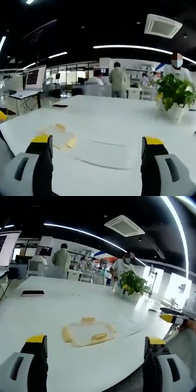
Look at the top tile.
point (67, 154) distance to camera - 0.7ft
point (137, 95) distance to camera - 9.6ft
point (100, 46) distance to camera - 14.0ft
point (109, 166) distance to camera - 0.6ft
point (145, 84) distance to camera - 14.2ft
point (136, 132) distance to camera - 1.2ft
